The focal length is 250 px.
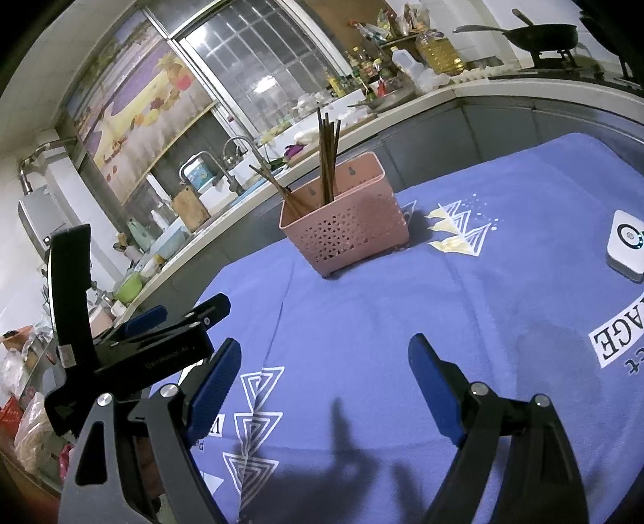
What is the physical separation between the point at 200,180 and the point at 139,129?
0.649 meters

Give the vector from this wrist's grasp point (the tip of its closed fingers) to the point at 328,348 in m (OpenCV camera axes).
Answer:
(0.003, 0.048, 0.154)

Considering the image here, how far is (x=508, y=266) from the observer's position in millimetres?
211

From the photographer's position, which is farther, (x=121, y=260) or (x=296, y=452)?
(x=121, y=260)

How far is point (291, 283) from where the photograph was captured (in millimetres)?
429

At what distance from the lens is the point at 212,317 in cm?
16.5

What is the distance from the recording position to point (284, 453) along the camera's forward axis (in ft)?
0.687

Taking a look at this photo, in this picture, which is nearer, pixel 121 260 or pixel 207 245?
pixel 207 245

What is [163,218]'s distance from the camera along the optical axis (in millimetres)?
1441

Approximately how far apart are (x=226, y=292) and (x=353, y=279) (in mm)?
371

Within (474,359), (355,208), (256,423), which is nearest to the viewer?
(474,359)

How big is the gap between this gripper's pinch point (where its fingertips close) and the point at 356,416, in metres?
0.123

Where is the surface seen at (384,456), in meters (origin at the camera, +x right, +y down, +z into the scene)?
(0.049, 0.149, 0.162)

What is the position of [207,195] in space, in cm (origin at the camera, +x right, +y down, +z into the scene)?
(-70.6, -48.6, 132.5)

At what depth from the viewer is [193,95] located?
40.67 inches

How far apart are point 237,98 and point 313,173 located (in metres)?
0.970

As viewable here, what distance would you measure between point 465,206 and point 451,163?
0.639 meters

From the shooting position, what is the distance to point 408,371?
20.7cm

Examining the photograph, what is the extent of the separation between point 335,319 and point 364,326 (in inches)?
1.82

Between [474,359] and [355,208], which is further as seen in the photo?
[355,208]

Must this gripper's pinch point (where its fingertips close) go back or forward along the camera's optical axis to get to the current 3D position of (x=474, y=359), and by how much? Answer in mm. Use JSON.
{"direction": "forward", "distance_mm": 47}

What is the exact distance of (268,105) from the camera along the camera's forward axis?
123.1 cm

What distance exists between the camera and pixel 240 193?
3.908 feet

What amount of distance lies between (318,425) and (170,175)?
173.0cm

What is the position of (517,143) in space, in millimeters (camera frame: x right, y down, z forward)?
(588, -405, 503)

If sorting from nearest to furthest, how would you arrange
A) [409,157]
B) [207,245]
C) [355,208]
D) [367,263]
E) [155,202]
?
[355,208] → [367,263] → [409,157] → [207,245] → [155,202]

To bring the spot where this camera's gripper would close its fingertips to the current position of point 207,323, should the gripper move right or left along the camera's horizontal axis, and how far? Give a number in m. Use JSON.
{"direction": "left", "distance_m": 0.082}
